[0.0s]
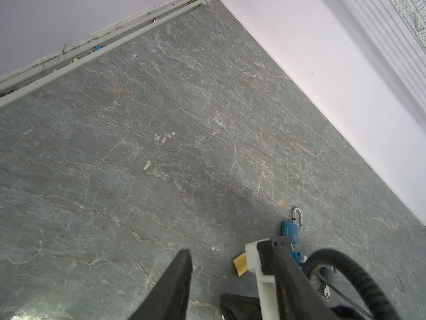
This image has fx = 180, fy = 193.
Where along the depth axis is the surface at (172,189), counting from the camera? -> 295 millimeters
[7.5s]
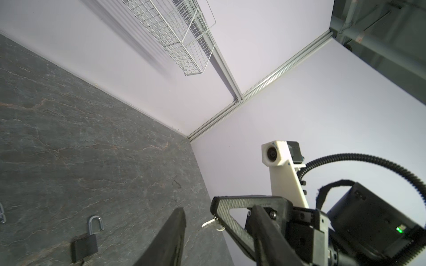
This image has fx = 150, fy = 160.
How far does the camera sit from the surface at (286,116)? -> 767 millimeters
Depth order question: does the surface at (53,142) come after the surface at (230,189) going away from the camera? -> no
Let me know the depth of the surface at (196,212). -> 570 millimeters
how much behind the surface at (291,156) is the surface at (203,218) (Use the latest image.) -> 389 millimeters
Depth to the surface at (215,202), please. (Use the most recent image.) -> 157 millimeters
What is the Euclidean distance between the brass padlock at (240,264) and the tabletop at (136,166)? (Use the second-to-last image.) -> 219 millimeters
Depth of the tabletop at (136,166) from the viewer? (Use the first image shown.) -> 285 millimeters
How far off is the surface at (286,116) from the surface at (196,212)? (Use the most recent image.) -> 598 millimeters
